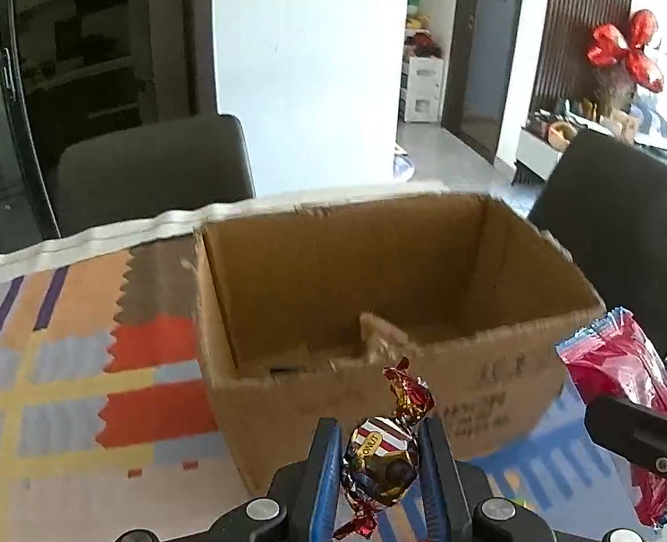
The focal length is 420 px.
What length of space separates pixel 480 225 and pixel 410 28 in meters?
3.747

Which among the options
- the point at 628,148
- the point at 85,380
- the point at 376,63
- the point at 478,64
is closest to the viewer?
the point at 85,380

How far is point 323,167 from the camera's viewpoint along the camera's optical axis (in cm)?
147.9

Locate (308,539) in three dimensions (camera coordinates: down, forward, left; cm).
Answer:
(4.8, 6.5, 0.6)

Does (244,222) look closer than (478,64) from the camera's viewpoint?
Yes

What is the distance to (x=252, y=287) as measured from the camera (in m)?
0.327

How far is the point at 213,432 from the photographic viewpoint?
1.061 feet

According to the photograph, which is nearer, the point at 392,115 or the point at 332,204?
the point at 332,204

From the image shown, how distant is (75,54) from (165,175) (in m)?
3.154

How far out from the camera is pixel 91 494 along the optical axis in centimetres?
26.9

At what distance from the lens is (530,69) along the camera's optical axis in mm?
2179

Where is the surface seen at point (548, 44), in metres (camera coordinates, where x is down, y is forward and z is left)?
(-1.392, 2.014, -1.206)

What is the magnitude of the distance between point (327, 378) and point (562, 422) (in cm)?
25.8

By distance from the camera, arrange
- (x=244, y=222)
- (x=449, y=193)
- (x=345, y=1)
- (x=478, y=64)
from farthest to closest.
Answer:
1. (x=478, y=64)
2. (x=345, y=1)
3. (x=449, y=193)
4. (x=244, y=222)

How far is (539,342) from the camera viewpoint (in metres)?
0.214

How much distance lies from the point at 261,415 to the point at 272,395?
0.052 ft

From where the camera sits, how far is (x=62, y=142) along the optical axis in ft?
9.233

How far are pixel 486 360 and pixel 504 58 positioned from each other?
3354 mm

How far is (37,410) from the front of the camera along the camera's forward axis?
332mm

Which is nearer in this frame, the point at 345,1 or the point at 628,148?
the point at 628,148

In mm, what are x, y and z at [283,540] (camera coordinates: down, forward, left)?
(50, 67, 11)

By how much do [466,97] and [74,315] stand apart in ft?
11.914

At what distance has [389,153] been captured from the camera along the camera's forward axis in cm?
150.0
